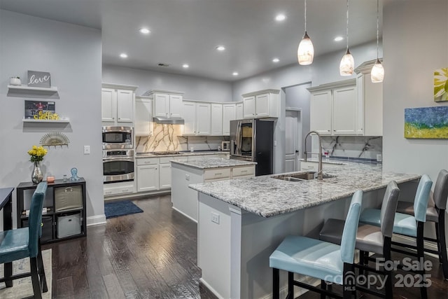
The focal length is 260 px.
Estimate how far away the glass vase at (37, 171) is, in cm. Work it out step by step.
Opposite edges: (37, 161), (37, 184)
Physical size ≈ 28.7 cm
Apparent size = 184 - 161 = 23 px
Depth = focal length · physical size / apparent size = 260 · 28.7 / 23 = 324.4 cm
